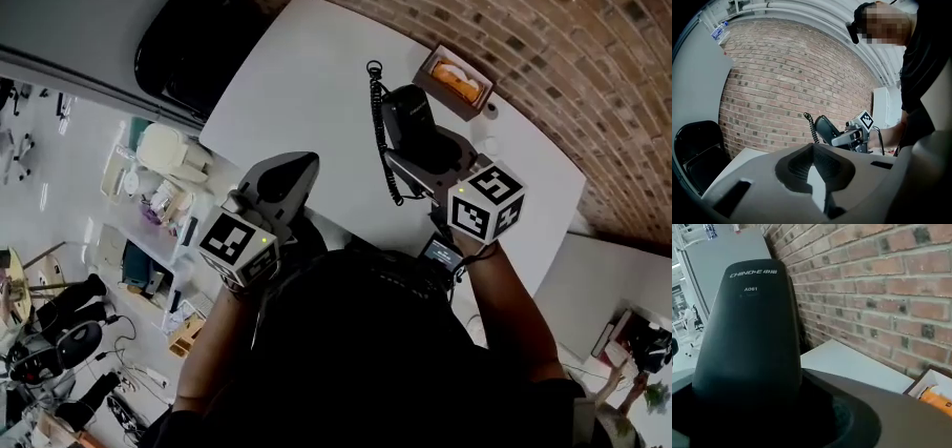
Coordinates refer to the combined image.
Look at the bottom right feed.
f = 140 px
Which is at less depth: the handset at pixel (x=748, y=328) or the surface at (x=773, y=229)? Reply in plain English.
Weighing the handset at pixel (x=748, y=328) against the surface at (x=773, y=229) for camera distance, the nearer is the handset at pixel (x=748, y=328).
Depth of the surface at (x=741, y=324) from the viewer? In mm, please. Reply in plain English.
The camera sees the surface at (x=741, y=324) at a depth of 81 mm.
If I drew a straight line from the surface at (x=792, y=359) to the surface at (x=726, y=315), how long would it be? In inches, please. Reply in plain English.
As the crow flies, the surface at (x=792, y=359) to the surface at (x=726, y=315) is 2 in.
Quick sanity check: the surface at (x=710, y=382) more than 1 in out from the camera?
yes
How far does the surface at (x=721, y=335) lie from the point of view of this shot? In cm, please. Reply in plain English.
The z-distance from the camera to the surface at (x=721, y=335) is 7 cm.
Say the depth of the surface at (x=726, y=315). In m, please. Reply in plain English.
The distance between the lens and the surface at (x=726, y=315) is 0.08 m.
